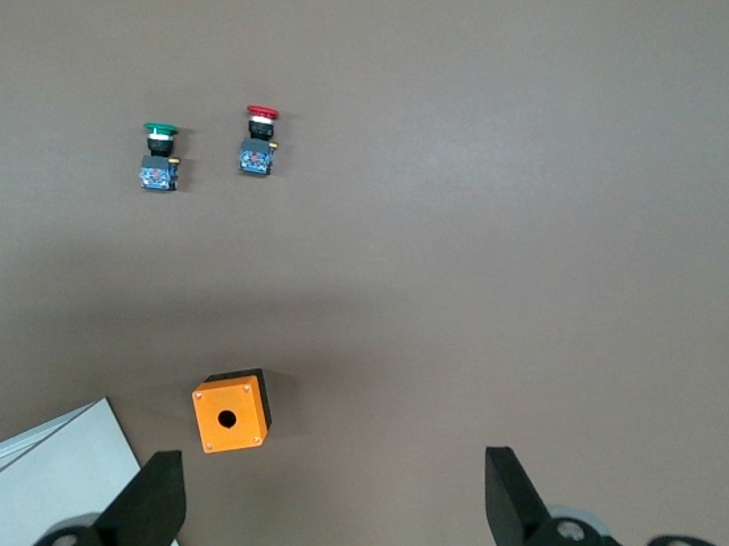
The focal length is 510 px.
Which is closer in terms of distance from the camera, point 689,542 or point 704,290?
point 689,542

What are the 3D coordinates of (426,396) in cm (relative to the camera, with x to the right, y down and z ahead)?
(8.0, 16.1, 66.7)

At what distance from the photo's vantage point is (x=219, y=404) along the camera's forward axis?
61.0cm

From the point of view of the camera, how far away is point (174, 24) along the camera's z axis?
61.6 cm

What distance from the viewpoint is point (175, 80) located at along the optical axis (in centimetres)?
62.4

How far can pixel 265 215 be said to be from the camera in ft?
2.108

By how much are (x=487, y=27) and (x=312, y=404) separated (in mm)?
518

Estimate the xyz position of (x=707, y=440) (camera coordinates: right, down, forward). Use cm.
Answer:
(45.2, 22.1, 66.7)

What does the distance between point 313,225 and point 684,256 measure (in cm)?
46.8

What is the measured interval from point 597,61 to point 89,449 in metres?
0.758

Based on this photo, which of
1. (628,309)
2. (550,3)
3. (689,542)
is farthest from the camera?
(628,309)

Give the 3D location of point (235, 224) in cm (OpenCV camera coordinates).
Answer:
(-16.2, -6.1, 64.5)

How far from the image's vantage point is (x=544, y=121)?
2.038 ft

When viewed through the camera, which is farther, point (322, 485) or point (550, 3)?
point (322, 485)

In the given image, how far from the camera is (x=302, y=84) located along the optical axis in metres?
0.622

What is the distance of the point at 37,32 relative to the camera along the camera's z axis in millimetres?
619

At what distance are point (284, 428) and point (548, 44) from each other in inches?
23.01

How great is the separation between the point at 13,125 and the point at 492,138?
0.592 m

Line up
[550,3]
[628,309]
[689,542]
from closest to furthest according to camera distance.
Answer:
[689,542] → [550,3] → [628,309]

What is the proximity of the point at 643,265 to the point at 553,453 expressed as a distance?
0.271 meters

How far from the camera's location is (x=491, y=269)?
2.117 ft

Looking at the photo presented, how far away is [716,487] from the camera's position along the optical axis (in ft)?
2.211
